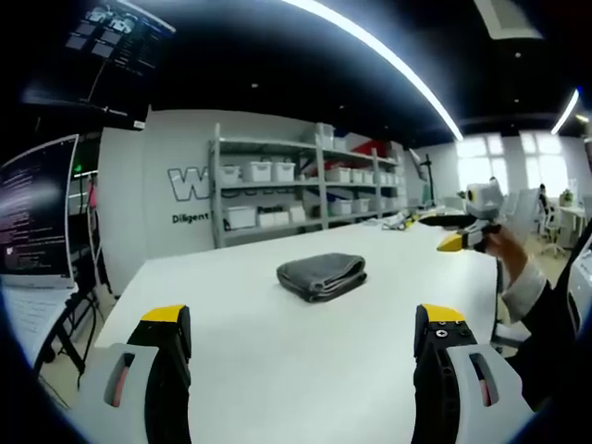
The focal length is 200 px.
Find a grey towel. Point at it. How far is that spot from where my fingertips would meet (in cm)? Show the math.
Where the fingertips would meet: at (295, 297), depth ≈ 12.4 cm
Grey towel: at (321, 277), depth ≈ 42.6 cm
Ahead = object depth - fingertip depth = 42.6 - 12.4 = 30.2 cm
Right of the fingertips ≈ 5.2 cm
Down from the fingertips ≈ 7.6 cm
Distance = √(ahead² + right² + down²) = √(30.2² + 5.2² + 7.6²) = 31.6 cm
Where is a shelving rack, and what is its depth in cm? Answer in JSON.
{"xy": [319, 152], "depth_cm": 285.1}
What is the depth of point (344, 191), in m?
4.047
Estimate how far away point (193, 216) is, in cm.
236.2
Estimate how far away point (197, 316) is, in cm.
34.7
